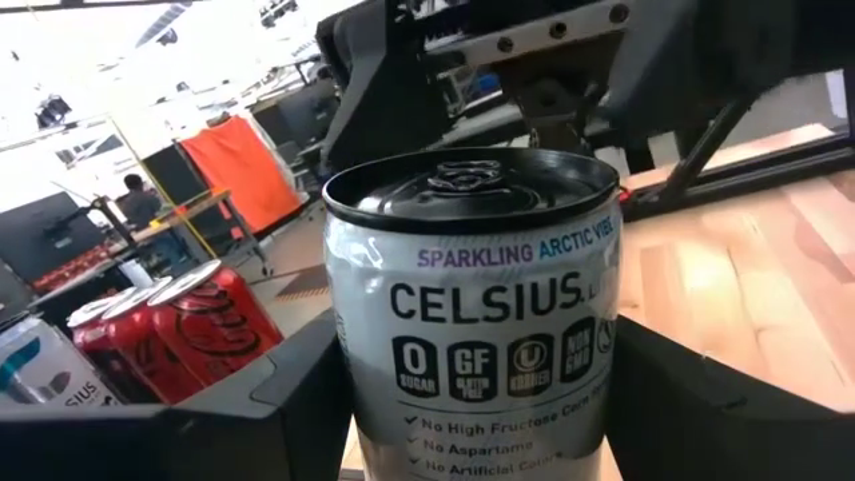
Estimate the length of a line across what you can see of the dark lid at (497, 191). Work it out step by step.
Physical size ≈ 4.8 cm
Edge pixels: (323, 191), (615, 191)
Size in pixels = 615 - 323 = 292 px
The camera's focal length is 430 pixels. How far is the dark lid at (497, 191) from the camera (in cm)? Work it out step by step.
Distance from the camera = focal length · physical size / size in pixels = 430 · 4.8 / 292 = 7.1 cm
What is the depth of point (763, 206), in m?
0.55
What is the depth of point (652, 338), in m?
0.08
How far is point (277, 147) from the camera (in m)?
5.25
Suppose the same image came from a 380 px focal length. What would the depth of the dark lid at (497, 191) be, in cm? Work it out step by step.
Distance from the camera = focal length · physical size / size in pixels = 380 · 4.8 / 292 = 6.2 cm
